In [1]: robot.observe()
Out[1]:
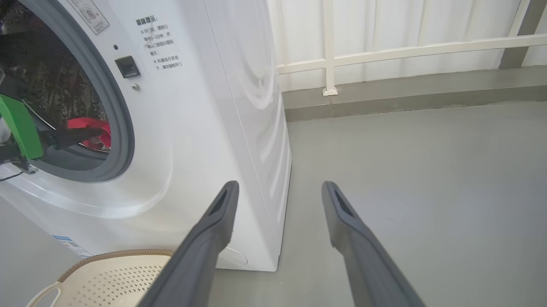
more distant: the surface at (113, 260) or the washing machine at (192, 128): surface at (113, 260)
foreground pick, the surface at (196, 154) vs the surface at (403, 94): surface at (196, 154)
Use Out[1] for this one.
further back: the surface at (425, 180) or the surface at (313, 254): surface at (425, 180)
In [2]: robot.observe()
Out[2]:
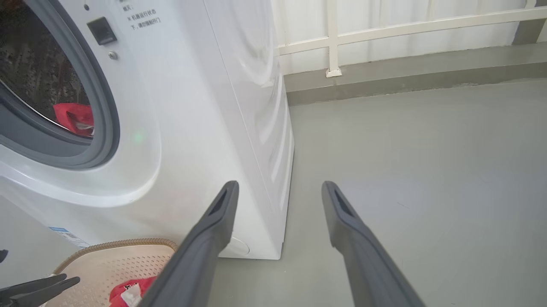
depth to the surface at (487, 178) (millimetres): 446
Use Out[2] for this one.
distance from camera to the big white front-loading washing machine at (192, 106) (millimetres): 203
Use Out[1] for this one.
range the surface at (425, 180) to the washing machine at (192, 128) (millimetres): 596
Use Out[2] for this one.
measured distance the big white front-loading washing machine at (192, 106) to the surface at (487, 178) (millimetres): 615
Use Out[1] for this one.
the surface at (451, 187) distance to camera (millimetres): 511
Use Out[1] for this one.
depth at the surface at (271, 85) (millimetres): 450
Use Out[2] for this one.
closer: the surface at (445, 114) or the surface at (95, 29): surface at (95, 29)
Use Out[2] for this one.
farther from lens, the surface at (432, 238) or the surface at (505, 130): surface at (505, 130)
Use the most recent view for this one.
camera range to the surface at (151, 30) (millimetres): 164
